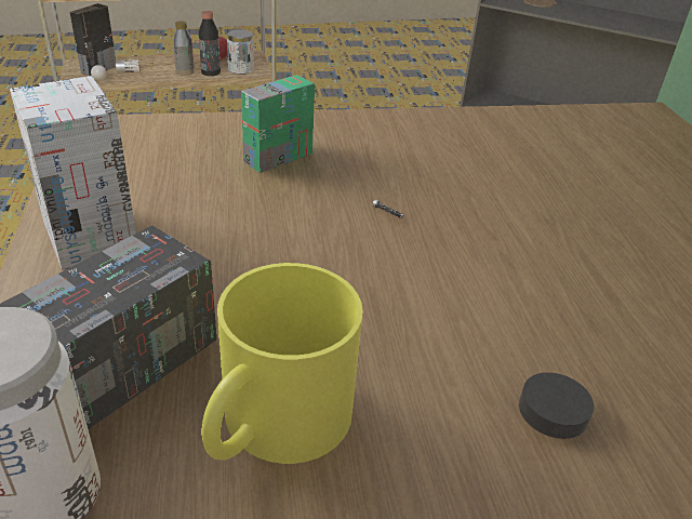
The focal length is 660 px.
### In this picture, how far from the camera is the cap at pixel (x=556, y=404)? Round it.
17 inches

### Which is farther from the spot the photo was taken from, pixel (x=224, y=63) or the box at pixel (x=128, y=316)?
Pixel (x=224, y=63)

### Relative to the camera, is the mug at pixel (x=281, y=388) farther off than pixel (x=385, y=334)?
No

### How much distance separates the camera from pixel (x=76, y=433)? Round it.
13 inches

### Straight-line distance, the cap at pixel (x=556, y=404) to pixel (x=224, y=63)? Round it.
65 inches

